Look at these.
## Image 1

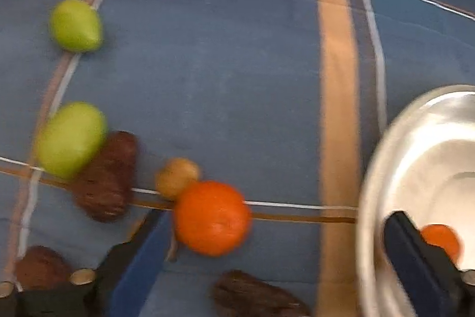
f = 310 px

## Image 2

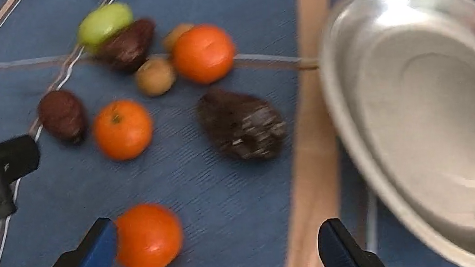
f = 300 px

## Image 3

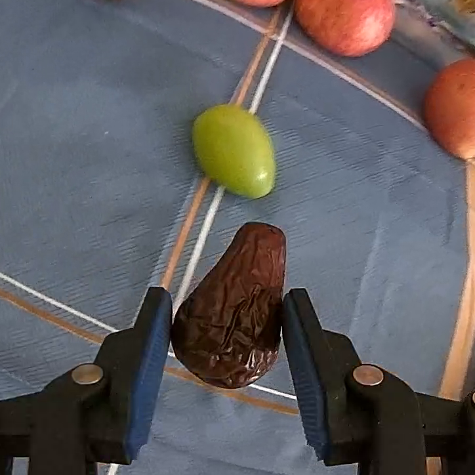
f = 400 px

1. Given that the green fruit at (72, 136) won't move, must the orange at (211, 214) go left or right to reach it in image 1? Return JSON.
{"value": "left"}
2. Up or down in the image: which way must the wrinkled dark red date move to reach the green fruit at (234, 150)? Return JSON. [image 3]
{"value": "up"}
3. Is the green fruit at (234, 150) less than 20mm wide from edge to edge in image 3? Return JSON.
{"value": false}
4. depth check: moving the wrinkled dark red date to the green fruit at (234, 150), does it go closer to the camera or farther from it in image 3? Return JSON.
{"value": "farther"}
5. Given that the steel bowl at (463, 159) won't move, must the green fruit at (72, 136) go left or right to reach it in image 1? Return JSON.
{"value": "right"}
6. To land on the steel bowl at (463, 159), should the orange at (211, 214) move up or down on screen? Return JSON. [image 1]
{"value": "up"}
